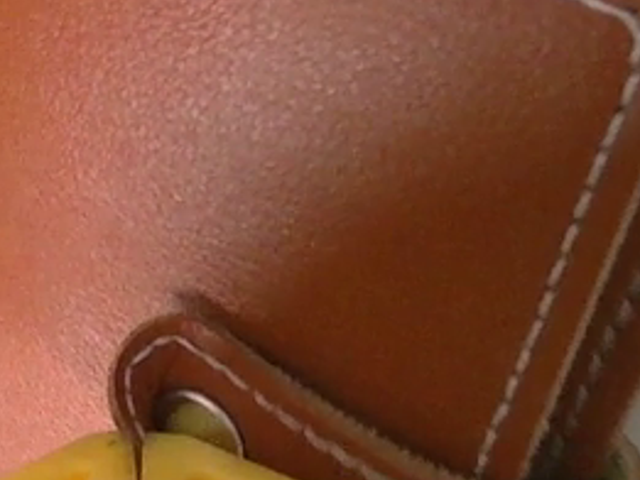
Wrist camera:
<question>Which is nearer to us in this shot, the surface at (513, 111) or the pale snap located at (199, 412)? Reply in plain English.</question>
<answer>The surface at (513, 111), it seems.</answer>
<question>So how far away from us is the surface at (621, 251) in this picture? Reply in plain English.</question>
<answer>Estimated at 7.9 cm.</answer>
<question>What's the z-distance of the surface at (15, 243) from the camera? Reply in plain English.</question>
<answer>Looks like 10.4 cm.</answer>
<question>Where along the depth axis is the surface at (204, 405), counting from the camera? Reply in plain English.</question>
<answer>Estimated at 9.3 cm.</answer>
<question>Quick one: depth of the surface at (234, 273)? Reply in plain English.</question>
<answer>About 9.0 cm.</answer>
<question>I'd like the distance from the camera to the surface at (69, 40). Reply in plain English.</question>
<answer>I'd estimate 8.9 cm.</answer>
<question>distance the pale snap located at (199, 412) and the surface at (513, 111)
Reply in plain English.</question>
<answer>It's about 4.2 cm.</answer>
